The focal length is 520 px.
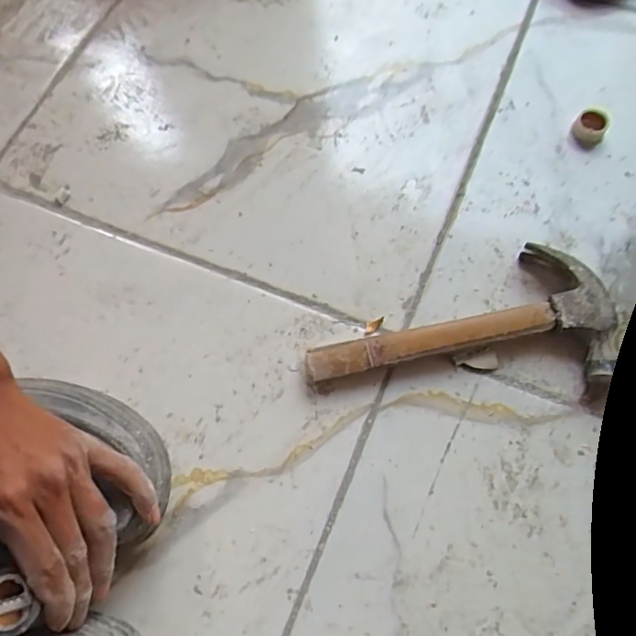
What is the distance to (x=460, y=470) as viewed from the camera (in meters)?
0.359

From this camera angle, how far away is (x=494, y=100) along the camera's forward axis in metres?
0.465

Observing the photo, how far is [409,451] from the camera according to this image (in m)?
0.366

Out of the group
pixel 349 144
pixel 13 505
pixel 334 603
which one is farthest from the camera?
pixel 349 144

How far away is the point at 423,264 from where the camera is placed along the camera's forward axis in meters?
0.415

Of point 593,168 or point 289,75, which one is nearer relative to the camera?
point 593,168

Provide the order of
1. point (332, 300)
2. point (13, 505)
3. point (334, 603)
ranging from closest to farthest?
point (13, 505) → point (334, 603) → point (332, 300)

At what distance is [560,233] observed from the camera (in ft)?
1.365

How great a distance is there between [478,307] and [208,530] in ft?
0.834

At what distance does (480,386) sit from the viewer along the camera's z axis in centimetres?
38.1

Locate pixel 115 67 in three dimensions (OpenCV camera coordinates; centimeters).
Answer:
(-19.9, -24.6, 51.2)

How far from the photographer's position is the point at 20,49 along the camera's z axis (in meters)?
0.526

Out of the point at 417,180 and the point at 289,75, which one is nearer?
the point at 417,180

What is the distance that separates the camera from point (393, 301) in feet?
1.334

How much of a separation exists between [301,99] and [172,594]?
0.415m

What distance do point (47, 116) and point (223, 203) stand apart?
20.5cm

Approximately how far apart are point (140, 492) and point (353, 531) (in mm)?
141

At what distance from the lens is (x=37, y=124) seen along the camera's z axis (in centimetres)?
49.6

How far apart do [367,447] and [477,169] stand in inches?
9.93

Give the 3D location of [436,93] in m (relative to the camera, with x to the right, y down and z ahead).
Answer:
(0.108, -0.204, 0.475)

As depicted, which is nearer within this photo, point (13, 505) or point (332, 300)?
point (13, 505)

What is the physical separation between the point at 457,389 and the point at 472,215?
147 millimetres

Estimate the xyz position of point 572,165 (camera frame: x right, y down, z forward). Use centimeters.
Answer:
(21.3, -12.8, 43.7)
